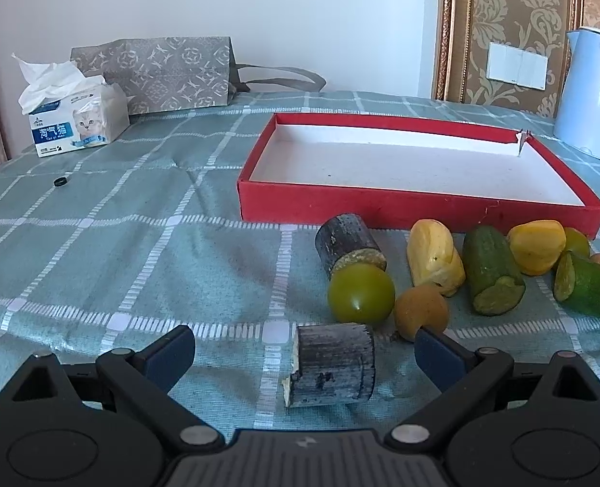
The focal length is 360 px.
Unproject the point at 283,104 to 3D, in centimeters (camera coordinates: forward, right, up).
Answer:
(55.6, -2.7, 22.5)

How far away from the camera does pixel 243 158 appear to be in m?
0.372

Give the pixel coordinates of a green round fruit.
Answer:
(361, 294)

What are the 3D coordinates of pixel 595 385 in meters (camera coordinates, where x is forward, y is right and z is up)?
(0.062, 0.074, -0.036)

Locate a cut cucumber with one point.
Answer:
(492, 269)

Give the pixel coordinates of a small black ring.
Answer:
[59,182]

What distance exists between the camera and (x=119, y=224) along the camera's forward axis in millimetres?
268

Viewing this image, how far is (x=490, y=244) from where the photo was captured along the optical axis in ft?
0.643

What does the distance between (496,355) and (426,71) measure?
81.2 cm

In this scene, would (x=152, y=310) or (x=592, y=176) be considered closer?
(x=152, y=310)

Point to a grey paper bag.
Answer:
(155, 71)

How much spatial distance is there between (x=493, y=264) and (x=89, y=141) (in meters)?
0.494

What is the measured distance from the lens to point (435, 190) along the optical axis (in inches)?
12.16

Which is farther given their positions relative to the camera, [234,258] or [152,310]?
[234,258]

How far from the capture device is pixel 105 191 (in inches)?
12.47

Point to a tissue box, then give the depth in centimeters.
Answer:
[72,125], 40.5 centimeters

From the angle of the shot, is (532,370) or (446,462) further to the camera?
(532,370)

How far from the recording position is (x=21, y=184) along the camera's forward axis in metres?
0.347

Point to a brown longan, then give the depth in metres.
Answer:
(421, 310), 0.165 metres

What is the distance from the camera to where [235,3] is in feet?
2.266

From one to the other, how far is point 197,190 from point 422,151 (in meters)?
0.247

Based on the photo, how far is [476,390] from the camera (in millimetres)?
73

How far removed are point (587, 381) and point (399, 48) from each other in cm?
86.0
